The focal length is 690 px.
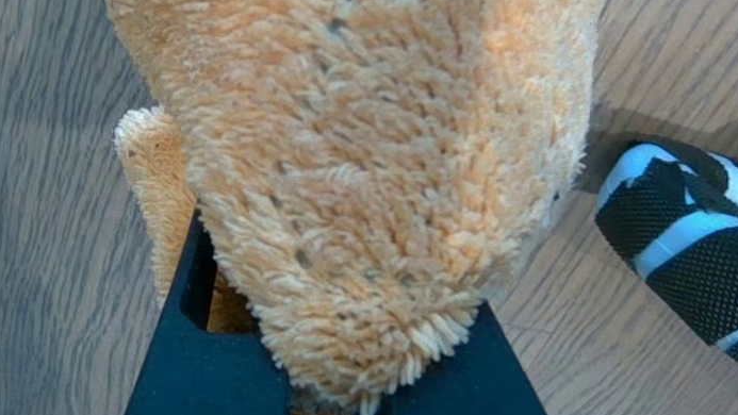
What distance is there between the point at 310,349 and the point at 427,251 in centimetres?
1.7

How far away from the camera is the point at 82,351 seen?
0.31m

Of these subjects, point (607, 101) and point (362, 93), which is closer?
point (362, 93)

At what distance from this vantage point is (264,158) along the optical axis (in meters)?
0.07

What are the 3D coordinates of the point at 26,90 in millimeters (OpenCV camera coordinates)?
(-124, -42, 231)

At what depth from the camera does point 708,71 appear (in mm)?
258

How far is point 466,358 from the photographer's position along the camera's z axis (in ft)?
0.28

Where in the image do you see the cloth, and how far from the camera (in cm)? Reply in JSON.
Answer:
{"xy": [361, 67], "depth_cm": 7.3}

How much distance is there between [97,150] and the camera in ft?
0.81

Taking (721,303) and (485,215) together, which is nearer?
(485,215)

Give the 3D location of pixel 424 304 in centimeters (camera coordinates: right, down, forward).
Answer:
(0.6, 1.1, 8.0)

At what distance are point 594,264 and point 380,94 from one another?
254 millimetres

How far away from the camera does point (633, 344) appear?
1.110ft

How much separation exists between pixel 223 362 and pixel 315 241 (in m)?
0.02

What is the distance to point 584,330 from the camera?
330 mm

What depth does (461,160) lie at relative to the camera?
78 mm

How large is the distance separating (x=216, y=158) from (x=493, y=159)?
0.102 feet
